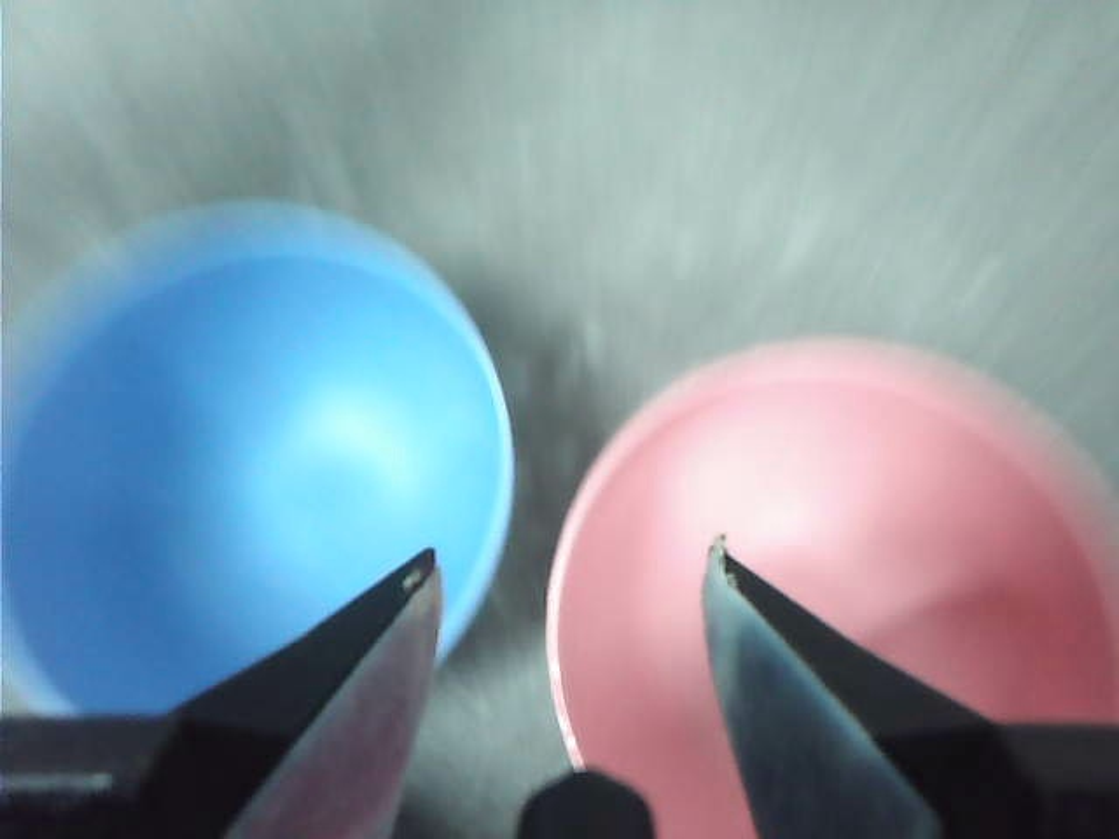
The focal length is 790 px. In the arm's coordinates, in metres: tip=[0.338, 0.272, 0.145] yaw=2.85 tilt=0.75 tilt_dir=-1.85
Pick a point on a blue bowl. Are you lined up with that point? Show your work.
Blue bowl: pixel (228, 453)
Where the gripper would land if it went straight down: (570, 620)
Error right in the image ≈ -0.116 m
Error up in the image ≈ 0.059 m
Image right, in the arm's axes = (cos(yaw), sin(yaw)) = (cos(2.85), sin(2.85)) = (-0.958, 0.287)
Image up, in the arm's axes = (-sin(yaw), cos(yaw)) = (-0.287, -0.958)
Move = error right · image right + error up · image up = -0.116 · (-0.958, 0.287) + 0.059 · (-0.287, -0.958) = (0.094, -0.090) m
New position = tip + move = (0.338, 0.272) + (0.094, -0.090) = (0.432, 0.182) m
Distance to move = √(0.094² + (-0.090)²) = 0.130 m
Lined up (within 0.02 m)? 0.130 ≥ 0.02, so no
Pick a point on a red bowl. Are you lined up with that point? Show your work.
Red bowl: pixel (840, 577)
Where the gripper would land if it went straight down: (570, 620)
Error right in the image ≈ 0.088 m
Error up in the image ≈ 0.022 m
Image right, in the arm's axes = (cos(yaw), sin(yaw)) = (cos(2.85), sin(2.85)) = (-0.958, 0.287)
Image up, in the arm's axes = (-sin(yaw), cos(yaw)) = (-0.287, -0.958)
Move = error right · image right + error up · image up = 0.088 · (-0.958, 0.287) + 0.022 · (-0.287, -0.958) = (-0.091, 0.004) m
New position = tip + move = (0.338, 0.272) + (-0.091, 0.004) = (0.247, 0.276) m
Distance to move = √((-0.091)² + 0.004²) = 0.091 m
Lined up (within 0.02 m)? 0.091 ≥ 0.02, so no
